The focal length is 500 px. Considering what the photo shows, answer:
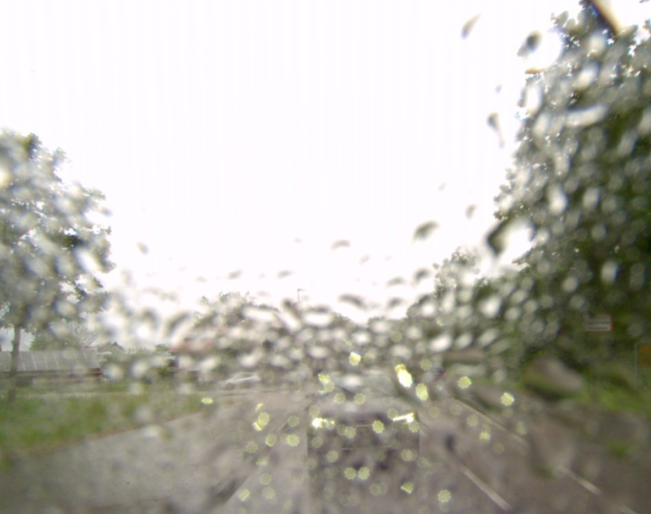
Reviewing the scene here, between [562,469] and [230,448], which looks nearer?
[562,469]

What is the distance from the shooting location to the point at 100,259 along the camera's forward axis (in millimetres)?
19286

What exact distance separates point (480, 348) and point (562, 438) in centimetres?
2780

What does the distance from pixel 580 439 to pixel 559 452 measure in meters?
1.58

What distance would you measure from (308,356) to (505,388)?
29480mm

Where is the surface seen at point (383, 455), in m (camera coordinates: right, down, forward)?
(0.85, 2.87, 6.82)

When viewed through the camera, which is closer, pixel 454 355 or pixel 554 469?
pixel 554 469

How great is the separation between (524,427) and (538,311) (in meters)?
11.7

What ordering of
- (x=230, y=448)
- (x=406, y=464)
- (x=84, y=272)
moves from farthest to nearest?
(x=84, y=272) → (x=230, y=448) → (x=406, y=464)

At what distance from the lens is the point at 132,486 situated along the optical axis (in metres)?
6.40

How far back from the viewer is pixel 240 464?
7.55 metres

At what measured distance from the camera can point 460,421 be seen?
12686 millimetres

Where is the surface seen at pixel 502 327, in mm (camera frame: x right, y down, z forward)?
(11606, 4565, 31710)

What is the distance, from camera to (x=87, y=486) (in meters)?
6.36

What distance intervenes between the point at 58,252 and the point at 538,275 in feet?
58.1

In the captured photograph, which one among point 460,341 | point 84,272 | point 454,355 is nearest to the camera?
point 84,272

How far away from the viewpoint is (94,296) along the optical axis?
55.6ft

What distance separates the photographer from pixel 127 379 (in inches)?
1707

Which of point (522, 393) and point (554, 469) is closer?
point (554, 469)

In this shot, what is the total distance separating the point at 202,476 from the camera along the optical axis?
22.4ft

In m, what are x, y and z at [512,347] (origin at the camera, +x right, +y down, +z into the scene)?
(10.16, 4.87, 26.04)

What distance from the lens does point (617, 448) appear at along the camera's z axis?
7.89 m

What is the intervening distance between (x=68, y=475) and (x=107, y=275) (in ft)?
39.4
